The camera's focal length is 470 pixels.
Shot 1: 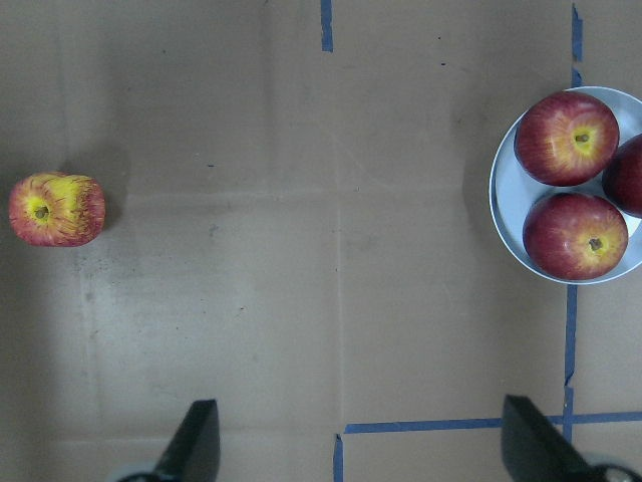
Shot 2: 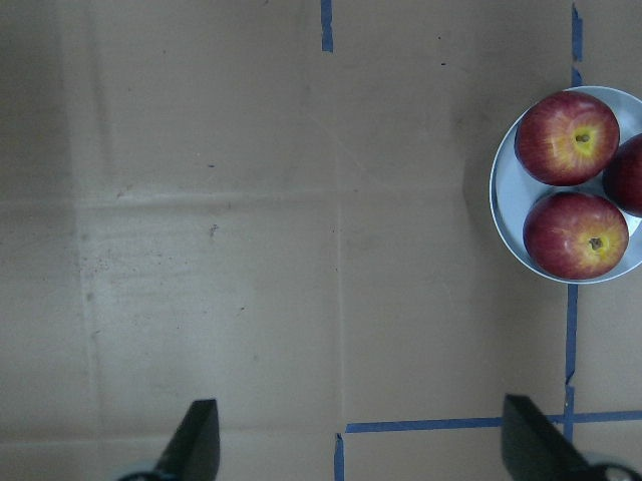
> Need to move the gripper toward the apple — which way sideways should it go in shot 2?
right
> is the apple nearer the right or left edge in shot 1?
left
